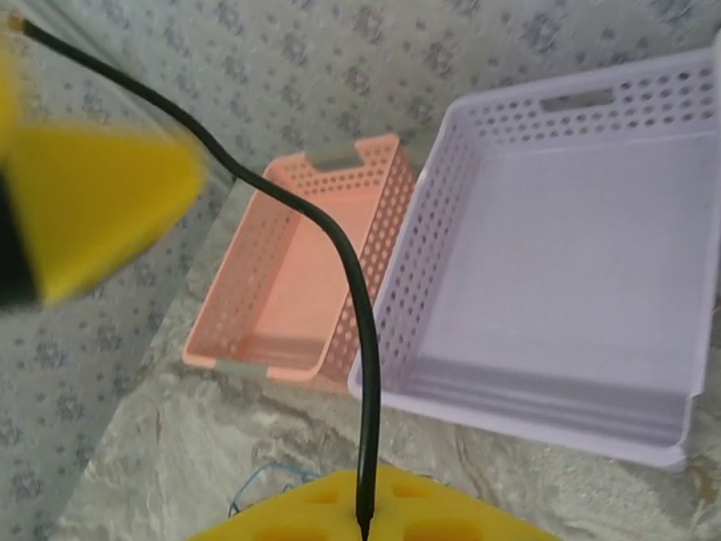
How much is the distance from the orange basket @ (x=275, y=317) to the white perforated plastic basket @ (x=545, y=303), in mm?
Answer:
around 336 millimeters
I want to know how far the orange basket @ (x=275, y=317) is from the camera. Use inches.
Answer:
around 26.0 inches
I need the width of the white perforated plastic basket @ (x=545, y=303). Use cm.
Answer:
around 25.7 centimeters
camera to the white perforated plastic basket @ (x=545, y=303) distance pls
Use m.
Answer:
around 0.470 meters
